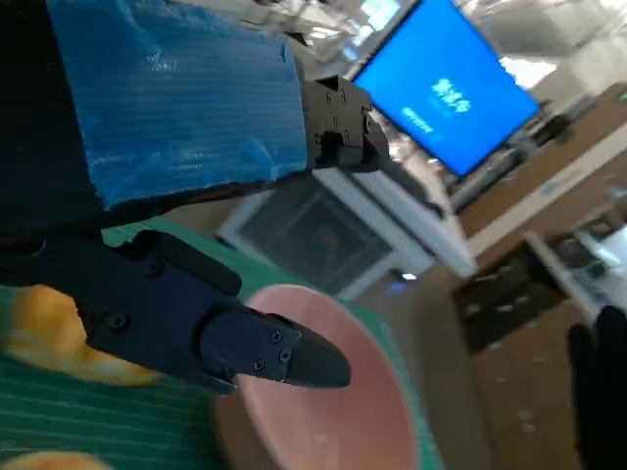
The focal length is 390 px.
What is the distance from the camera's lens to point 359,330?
1.377ft

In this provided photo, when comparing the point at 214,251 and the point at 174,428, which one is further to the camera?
the point at 214,251

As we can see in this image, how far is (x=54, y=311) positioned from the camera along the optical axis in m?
0.254

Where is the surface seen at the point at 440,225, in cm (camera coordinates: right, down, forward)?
(42.9, -4.0, 128.7)

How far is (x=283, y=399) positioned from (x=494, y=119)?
3.993 ft

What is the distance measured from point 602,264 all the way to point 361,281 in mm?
1974

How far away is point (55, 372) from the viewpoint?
0.266 m

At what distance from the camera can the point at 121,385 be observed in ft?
0.931

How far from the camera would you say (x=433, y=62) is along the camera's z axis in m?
1.129

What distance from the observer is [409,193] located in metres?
1.269

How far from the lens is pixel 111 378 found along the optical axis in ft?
0.895

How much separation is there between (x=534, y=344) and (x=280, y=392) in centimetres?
241.4

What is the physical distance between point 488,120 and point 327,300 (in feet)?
3.696

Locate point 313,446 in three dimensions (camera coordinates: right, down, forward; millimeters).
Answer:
(1, 202, 370)

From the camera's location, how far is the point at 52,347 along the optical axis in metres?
0.247

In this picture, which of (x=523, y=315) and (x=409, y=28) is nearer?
(x=409, y=28)

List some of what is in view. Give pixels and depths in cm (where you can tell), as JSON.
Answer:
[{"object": "bowl", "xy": [323, 393]}, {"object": "bread", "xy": [49, 338], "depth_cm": 24.6}]

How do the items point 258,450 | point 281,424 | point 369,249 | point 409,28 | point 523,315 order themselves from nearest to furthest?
point 258,450 → point 281,424 → point 409,28 → point 369,249 → point 523,315
